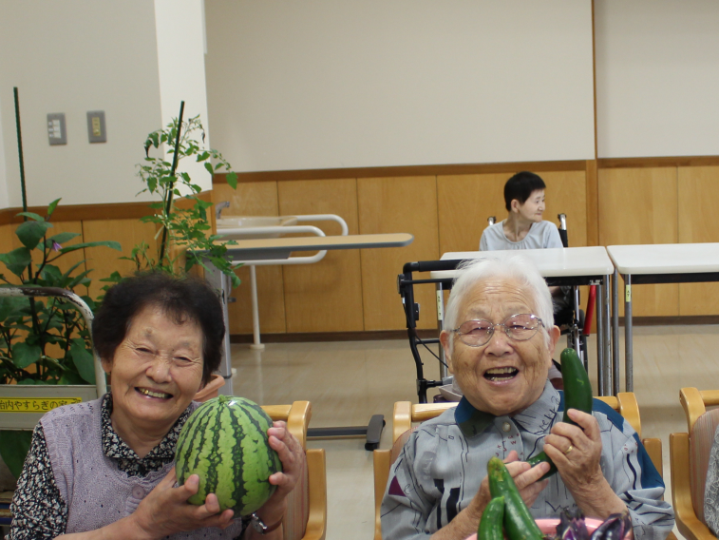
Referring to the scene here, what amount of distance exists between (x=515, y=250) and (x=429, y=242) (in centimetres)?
177

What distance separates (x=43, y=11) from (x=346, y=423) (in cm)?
214

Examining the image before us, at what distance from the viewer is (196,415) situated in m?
1.56

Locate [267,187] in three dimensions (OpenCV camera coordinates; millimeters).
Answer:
(-576, -518, 6921)

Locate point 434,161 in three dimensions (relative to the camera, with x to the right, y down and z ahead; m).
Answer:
(0.49, -0.69, 6.79)

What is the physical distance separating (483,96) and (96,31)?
2883 mm

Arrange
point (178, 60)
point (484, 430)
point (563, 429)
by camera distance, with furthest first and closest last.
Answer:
point (178, 60) > point (484, 430) > point (563, 429)

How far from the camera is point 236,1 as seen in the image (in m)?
6.84

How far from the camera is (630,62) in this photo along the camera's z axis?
666cm

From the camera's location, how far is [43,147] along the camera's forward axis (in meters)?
4.50

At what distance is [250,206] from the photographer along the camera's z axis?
6.97m

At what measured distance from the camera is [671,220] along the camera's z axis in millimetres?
6702

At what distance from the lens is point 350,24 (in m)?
6.77

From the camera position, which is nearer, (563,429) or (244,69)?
(563,429)

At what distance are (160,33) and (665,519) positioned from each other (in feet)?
11.0

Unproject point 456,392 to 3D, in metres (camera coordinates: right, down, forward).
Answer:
(0.19, 0.24, 2.06)

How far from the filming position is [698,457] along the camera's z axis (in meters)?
1.96

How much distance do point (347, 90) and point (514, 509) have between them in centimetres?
585

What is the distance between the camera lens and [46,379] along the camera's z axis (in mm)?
3414

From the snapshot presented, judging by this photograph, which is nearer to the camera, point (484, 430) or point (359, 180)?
point (484, 430)

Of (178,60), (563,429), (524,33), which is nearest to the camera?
(563,429)

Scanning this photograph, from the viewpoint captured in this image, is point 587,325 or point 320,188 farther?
point 320,188

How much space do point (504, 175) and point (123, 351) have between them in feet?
16.9
